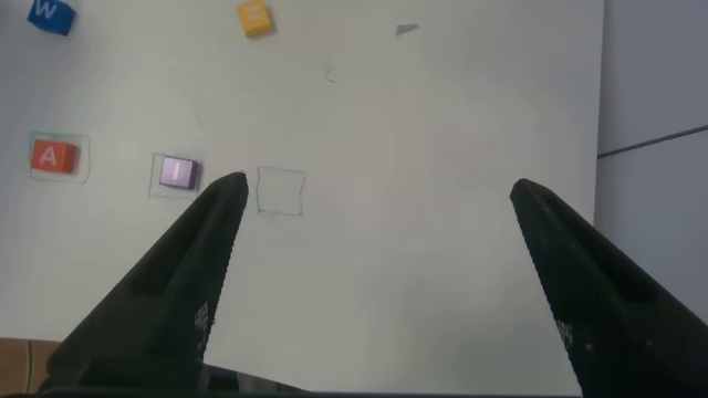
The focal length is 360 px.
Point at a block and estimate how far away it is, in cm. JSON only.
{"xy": [52, 153], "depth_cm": 35.2}
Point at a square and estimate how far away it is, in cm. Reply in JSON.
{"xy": [281, 181], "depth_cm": 38.5}
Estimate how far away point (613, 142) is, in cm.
41.8
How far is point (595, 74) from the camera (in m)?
0.423
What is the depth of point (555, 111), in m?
0.416
